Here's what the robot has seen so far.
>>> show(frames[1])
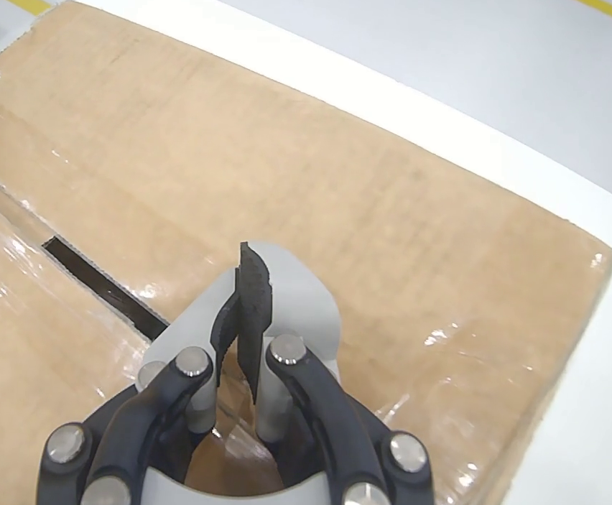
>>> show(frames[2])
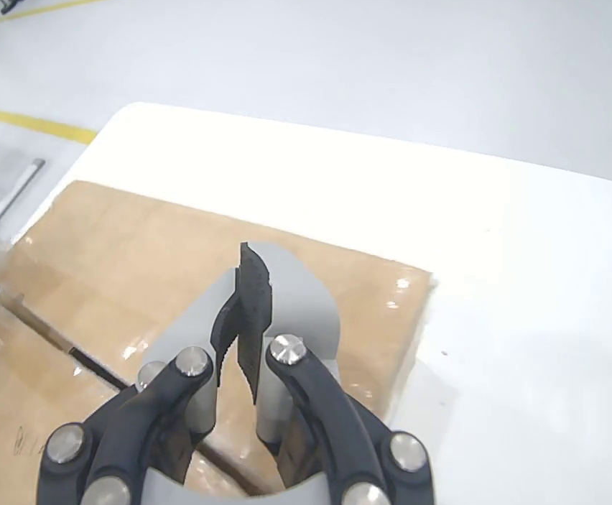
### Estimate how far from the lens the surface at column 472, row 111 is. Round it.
122 centimeters

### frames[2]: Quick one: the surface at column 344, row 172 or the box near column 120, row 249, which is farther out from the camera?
the surface at column 344, row 172

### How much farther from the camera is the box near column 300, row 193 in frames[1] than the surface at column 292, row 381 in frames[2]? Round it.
6 centimeters

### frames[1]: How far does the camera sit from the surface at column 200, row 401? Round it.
8 centimeters

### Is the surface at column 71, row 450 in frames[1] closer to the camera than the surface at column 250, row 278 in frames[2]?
yep

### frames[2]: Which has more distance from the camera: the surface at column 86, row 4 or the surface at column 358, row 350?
the surface at column 86, row 4

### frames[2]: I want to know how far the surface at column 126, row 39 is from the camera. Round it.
215 centimeters

